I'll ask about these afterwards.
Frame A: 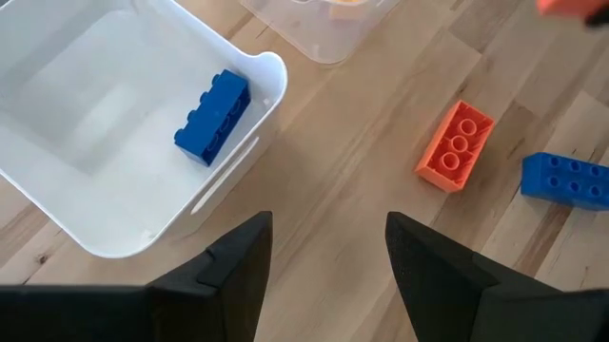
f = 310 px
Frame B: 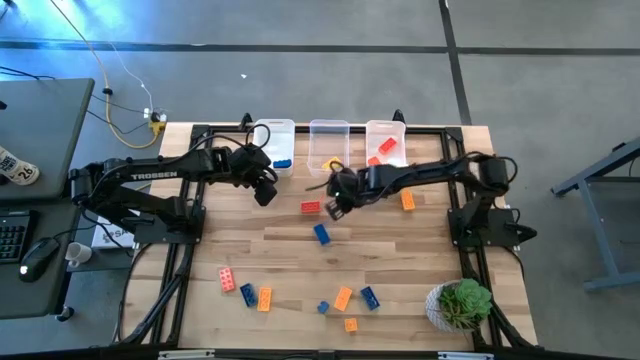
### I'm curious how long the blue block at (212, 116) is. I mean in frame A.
Around 6.5 cm

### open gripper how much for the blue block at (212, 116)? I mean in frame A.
Around 2.8 cm

